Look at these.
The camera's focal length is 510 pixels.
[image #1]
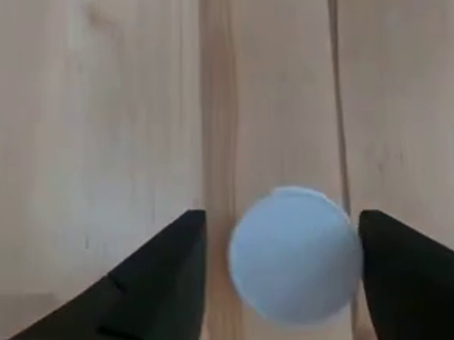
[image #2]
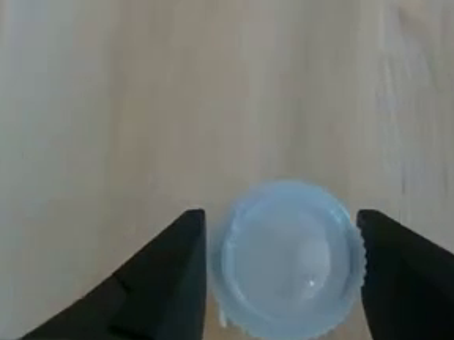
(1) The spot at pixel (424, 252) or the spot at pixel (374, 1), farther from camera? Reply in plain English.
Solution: The spot at pixel (374, 1) sits farther back.
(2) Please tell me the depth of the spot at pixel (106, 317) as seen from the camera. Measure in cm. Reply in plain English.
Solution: Maybe 6.4cm.
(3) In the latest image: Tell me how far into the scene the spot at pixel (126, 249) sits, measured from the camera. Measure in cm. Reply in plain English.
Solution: Roughly 16.6cm.
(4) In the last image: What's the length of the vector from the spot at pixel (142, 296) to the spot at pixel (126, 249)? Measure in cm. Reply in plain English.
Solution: Straight line: 9.8cm.
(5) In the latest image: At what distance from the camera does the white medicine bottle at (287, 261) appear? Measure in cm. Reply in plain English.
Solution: Somewhere near 10.3cm.
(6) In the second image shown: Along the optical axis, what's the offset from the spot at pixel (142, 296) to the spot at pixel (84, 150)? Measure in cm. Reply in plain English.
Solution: 10.2cm more distance.
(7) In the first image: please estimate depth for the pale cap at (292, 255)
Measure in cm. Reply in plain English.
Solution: It's 10.2cm away.
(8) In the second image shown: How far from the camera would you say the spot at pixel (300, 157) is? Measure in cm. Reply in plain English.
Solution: Its depth is about 16.9cm.
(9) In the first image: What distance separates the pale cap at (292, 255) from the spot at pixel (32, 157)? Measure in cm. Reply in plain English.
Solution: Best guess: 9.8cm.
